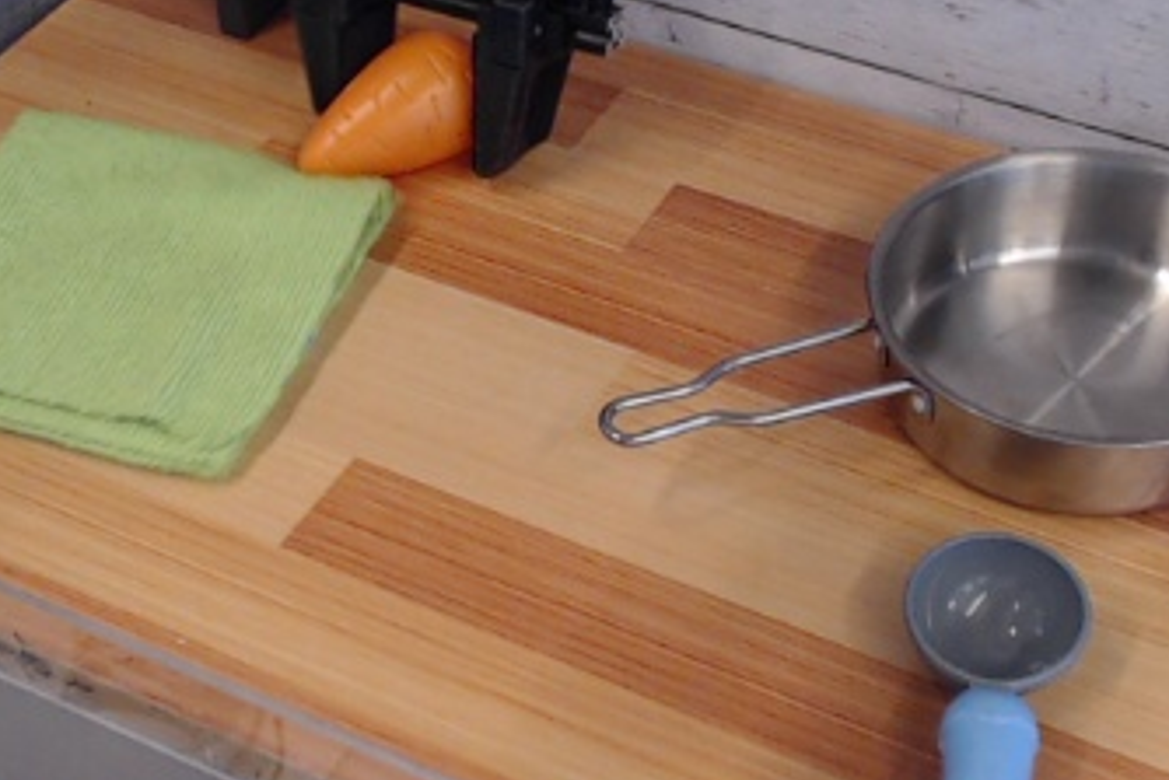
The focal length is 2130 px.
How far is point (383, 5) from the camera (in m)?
0.565
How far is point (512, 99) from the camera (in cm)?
52.9
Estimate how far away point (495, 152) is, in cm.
54.1
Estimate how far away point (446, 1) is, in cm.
53.4
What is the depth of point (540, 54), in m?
0.523
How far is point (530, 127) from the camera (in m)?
0.553
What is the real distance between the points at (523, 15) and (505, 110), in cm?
2.7
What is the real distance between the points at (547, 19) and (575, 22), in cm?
0.7
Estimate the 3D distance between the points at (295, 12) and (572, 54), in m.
0.072
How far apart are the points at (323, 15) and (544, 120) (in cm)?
6.2
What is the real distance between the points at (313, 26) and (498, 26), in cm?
5.6
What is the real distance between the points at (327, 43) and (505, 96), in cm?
5.3
